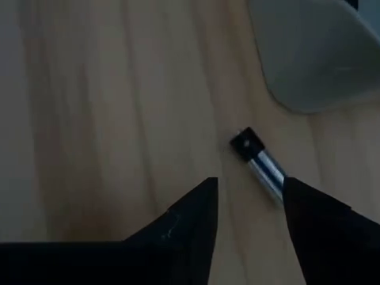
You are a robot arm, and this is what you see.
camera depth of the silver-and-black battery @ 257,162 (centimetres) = 13.7
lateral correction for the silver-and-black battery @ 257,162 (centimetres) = right: 0.7
